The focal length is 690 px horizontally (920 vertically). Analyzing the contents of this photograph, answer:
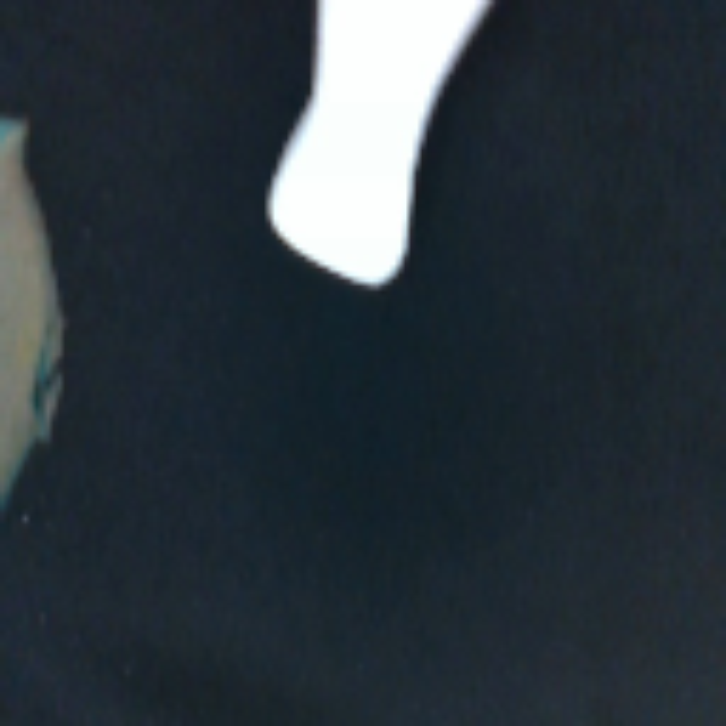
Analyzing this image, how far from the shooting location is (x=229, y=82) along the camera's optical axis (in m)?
0.114

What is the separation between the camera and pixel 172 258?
125 millimetres

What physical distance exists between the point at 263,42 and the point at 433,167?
1.27 inches

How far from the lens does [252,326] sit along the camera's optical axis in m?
0.132

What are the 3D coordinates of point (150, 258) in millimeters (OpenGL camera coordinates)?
(-38, 15, -125)

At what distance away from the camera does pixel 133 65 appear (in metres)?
0.112

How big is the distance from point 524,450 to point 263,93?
7.4 centimetres

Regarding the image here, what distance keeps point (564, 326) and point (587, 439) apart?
19mm

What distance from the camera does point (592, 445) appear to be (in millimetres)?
139

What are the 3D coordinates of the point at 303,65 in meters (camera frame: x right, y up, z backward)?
(-0.010, 0.037, -0.113)

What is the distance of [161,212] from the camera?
0.122 meters

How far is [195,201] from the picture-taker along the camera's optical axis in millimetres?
121

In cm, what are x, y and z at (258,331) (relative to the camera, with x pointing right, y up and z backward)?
(-2.0, 0.5, -13.2)

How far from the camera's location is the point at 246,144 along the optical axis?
118mm

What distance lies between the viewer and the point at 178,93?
11.4 cm
